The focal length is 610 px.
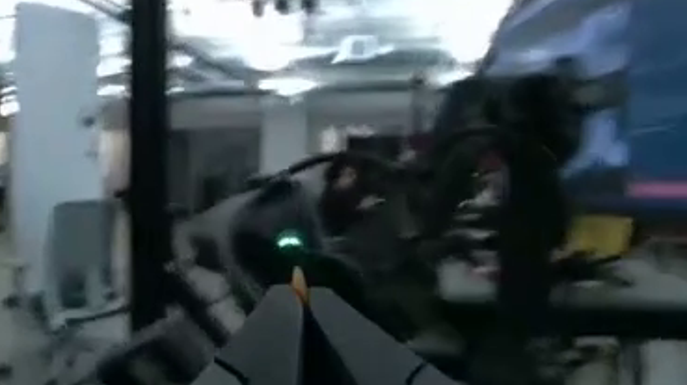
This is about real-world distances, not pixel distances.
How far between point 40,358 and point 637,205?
10.824 feet

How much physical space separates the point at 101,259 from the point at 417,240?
3.12 meters

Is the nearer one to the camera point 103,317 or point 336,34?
point 103,317

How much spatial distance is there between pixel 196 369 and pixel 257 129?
4.65 m

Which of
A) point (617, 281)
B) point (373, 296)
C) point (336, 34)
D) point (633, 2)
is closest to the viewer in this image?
point (373, 296)

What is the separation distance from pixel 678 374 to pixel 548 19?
3.17 meters

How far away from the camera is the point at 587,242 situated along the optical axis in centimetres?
117.9

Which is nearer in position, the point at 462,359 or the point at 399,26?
the point at 462,359

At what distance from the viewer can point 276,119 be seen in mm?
4849

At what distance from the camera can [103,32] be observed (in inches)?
149.57

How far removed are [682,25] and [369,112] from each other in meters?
4.14

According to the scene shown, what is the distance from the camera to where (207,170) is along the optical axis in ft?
15.70

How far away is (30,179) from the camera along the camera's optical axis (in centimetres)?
336.2

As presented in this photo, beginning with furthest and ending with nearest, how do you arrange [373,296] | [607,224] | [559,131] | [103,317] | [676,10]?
1. [103,317]
2. [607,224]
3. [676,10]
4. [559,131]
5. [373,296]

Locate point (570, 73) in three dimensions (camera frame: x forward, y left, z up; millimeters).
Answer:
(519, -177, 95)

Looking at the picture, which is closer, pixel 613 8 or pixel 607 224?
pixel 613 8

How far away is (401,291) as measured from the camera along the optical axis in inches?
15.33

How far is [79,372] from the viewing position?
3029mm

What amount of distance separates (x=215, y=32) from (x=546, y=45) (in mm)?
3897

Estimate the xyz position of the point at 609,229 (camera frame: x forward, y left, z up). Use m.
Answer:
(1.160, -0.465, -0.068)

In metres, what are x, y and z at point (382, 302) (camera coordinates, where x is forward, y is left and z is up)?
(0.377, -0.022, -0.068)

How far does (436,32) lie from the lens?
4922mm

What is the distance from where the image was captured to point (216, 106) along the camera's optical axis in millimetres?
4768
